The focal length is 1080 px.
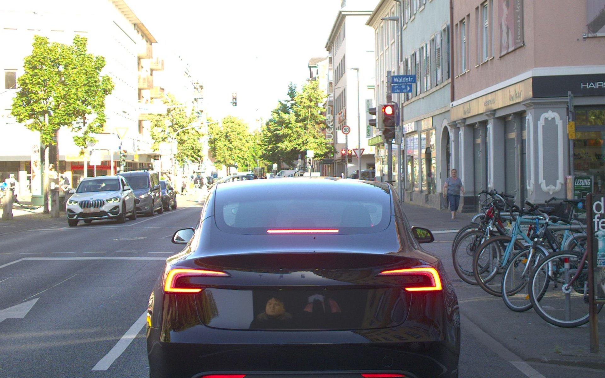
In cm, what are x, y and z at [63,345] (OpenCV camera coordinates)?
(-210, 140, 954)

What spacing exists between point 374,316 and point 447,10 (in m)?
38.5

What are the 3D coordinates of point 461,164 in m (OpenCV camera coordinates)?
(5.84, -0.76, 39.26)

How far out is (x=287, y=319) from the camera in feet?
18.7

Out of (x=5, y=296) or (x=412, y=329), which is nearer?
(x=412, y=329)

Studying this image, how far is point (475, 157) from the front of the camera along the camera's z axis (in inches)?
1468

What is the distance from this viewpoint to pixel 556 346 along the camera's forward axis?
30.1ft

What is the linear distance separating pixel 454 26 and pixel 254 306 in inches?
1451

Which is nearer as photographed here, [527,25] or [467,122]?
[527,25]

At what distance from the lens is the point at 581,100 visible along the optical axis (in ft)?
82.2

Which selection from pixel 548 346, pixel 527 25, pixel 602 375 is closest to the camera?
pixel 602 375

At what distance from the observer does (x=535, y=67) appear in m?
28.2

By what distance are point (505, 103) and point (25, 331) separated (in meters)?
23.5

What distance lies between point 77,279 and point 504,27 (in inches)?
793

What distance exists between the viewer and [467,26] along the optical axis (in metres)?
38.5

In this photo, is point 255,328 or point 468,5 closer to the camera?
point 255,328

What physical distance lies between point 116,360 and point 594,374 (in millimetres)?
3749

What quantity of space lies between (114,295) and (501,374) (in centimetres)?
655

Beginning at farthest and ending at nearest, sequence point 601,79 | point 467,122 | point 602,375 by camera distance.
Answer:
point 467,122
point 601,79
point 602,375

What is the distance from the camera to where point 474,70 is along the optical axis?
3802cm

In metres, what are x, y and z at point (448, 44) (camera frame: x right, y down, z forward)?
(5.80, -5.49, 42.38)

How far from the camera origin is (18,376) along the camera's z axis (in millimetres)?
8076

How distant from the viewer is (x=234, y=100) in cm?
6475
